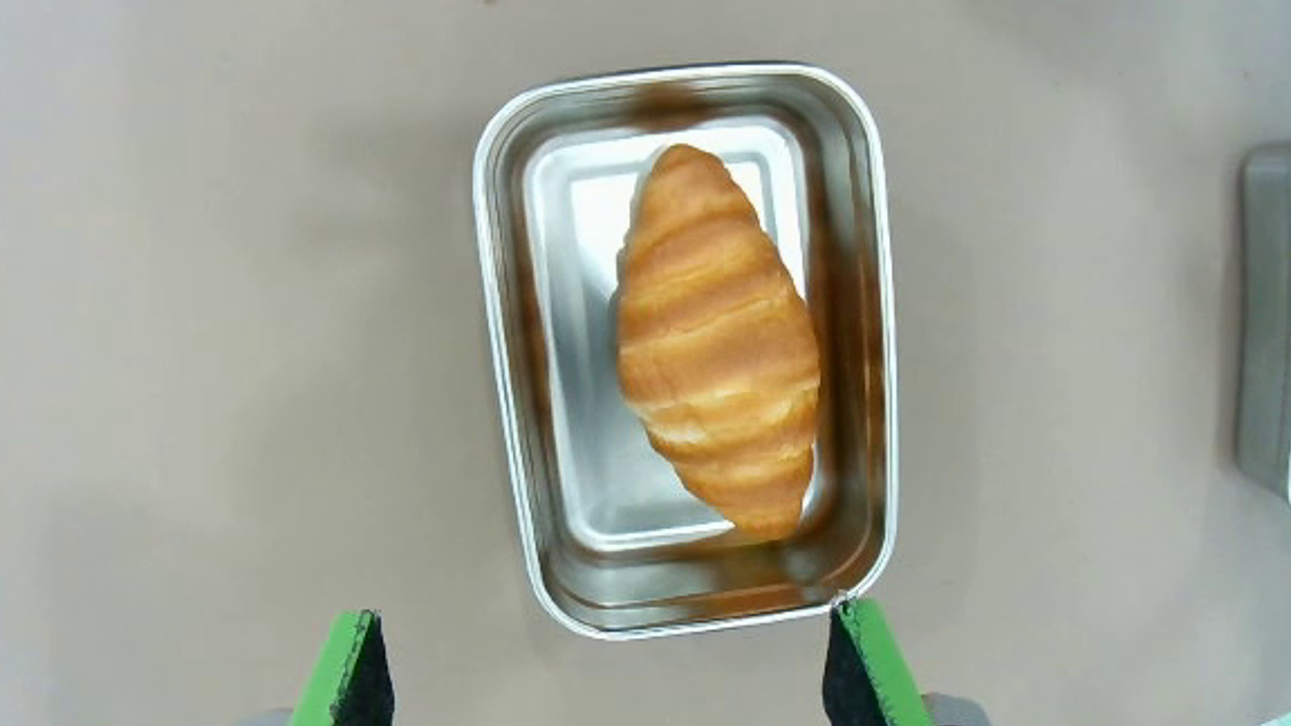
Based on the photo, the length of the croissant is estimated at 12 cm.
